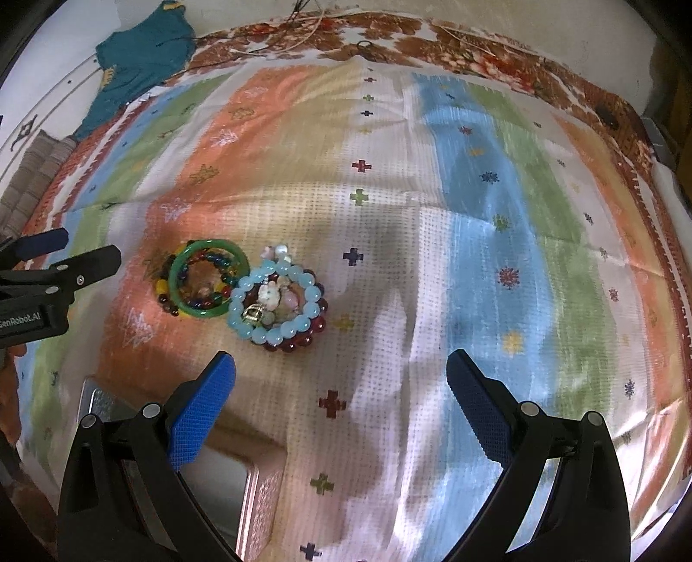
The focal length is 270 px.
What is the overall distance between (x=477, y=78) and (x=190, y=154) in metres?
0.594

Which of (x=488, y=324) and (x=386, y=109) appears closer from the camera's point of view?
(x=488, y=324)

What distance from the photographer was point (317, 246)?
0.728ft

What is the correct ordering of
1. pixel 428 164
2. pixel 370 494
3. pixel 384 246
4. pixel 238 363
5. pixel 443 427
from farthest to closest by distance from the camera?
1. pixel 428 164
2. pixel 384 246
3. pixel 238 363
4. pixel 443 427
5. pixel 370 494

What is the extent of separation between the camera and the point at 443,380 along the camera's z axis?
6.88 inches

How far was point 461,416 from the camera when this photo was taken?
0.532ft

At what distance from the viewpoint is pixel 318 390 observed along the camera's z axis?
173 millimetres

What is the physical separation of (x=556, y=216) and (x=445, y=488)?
31.0 centimetres

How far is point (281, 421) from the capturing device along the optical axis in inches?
6.53

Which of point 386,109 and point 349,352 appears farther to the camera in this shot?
point 386,109

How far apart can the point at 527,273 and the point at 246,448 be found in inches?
10.25

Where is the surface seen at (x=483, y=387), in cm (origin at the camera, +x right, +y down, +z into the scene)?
(4.9, 3.7, 8.0)

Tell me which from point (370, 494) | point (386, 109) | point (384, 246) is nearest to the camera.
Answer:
point (370, 494)

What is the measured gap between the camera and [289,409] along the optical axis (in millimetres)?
170

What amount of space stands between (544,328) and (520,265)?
0.063 meters

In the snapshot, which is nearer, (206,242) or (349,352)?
(349,352)

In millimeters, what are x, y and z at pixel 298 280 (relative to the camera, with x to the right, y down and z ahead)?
(-35, -2, 195)

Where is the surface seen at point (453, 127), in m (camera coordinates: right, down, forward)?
(0.149, -0.217, 0.302)

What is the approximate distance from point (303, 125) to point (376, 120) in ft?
0.310

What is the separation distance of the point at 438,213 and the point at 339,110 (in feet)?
0.723

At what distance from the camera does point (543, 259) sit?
21.4 centimetres

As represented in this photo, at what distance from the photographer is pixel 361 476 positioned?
5.44 inches

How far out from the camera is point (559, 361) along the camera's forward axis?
17.5 cm
